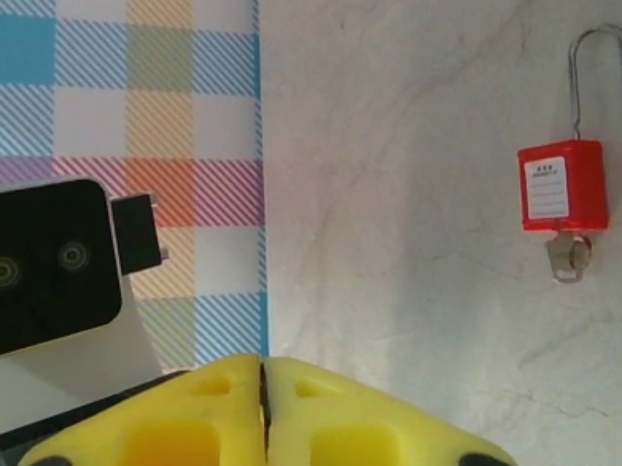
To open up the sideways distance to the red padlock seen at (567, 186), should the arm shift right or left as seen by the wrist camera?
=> left
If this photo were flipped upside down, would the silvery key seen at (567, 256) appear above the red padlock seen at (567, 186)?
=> yes
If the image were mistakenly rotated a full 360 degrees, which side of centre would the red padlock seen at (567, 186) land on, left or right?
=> right
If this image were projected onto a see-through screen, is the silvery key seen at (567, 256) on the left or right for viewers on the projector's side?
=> right
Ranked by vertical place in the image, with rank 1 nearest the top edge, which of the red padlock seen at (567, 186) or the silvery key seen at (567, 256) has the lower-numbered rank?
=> the red padlock
